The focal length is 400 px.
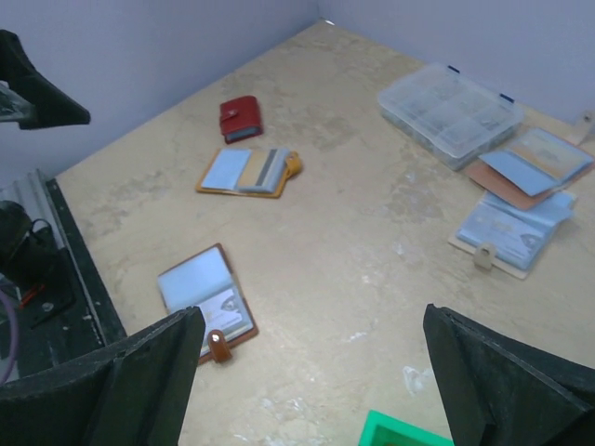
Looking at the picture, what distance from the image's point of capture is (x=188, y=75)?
3.017 ft

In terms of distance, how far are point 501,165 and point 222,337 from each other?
0.442m

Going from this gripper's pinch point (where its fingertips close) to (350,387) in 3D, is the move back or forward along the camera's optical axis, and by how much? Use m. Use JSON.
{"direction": "forward", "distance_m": 0.303}

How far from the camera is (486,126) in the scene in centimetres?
59.5

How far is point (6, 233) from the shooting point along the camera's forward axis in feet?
1.869

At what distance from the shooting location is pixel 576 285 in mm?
452

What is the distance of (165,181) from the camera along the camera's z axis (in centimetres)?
75.2

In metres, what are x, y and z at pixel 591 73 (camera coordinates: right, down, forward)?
(0.409, -0.208, 0.536)

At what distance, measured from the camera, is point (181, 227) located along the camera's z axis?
2.200 ft

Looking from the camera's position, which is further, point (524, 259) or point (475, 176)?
point (475, 176)

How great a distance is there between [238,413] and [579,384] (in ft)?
1.492

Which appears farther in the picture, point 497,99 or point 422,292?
point 497,99

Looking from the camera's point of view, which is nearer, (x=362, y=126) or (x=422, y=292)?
(x=422, y=292)

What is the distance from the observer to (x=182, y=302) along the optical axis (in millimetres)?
555

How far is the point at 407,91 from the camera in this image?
0.681 metres

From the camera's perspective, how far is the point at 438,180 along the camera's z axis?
598 millimetres

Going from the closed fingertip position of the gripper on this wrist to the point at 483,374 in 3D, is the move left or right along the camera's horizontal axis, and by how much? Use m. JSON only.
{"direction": "right", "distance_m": 0.039}

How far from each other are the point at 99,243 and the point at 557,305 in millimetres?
681

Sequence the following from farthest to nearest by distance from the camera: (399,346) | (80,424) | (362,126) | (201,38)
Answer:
(201,38) > (362,126) > (399,346) > (80,424)

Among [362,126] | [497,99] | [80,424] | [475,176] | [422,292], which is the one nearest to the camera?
[80,424]

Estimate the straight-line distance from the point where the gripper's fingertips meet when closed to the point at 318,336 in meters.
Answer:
0.364

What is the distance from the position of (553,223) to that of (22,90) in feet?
2.047

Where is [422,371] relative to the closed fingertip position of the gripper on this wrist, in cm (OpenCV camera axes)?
(13.3, 12.7, 29.3)

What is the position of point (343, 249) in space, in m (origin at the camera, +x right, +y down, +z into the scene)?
(0.065, 0.037, 0.566)

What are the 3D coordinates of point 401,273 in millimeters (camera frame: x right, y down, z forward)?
(135, 66, 519)

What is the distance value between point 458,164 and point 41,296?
66.5 centimetres

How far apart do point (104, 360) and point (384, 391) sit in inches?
15.84
